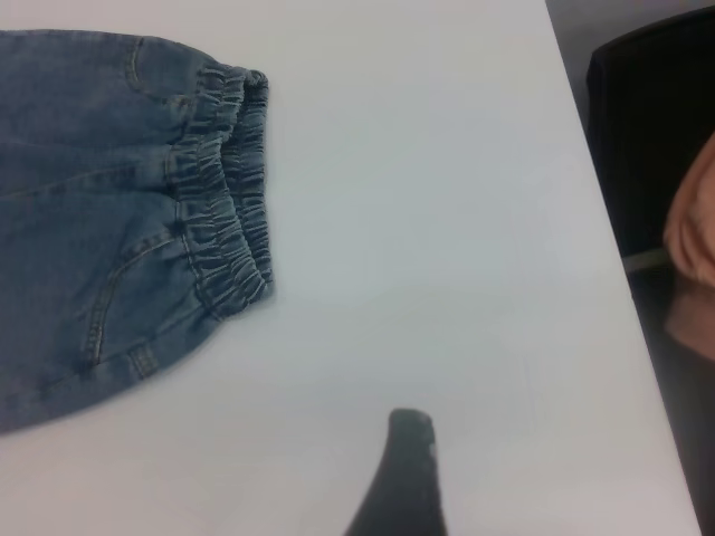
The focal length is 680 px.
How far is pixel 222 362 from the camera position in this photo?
1.442 feet

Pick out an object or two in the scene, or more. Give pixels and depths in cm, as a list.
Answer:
- waistband (228,201): 50.1 cm

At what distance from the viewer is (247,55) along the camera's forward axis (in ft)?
1.96

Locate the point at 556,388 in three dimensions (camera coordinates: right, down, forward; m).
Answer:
(0.126, 0.070, 0.421)

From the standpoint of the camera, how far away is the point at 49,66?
1.960 ft

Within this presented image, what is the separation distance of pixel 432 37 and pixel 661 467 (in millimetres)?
394

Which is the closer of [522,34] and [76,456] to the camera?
[76,456]

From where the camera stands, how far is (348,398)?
1.386 ft

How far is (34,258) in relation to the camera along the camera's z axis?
0.48 meters

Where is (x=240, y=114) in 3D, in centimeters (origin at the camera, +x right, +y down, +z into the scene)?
(-9.0, -13.0, 55.5)

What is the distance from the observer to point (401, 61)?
584 millimetres

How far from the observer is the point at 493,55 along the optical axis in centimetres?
58.3

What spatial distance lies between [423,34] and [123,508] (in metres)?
0.45

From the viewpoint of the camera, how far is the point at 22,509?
0.39 meters

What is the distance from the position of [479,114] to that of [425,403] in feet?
0.83

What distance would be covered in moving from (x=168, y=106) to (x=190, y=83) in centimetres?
3.1

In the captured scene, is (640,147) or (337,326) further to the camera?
(640,147)
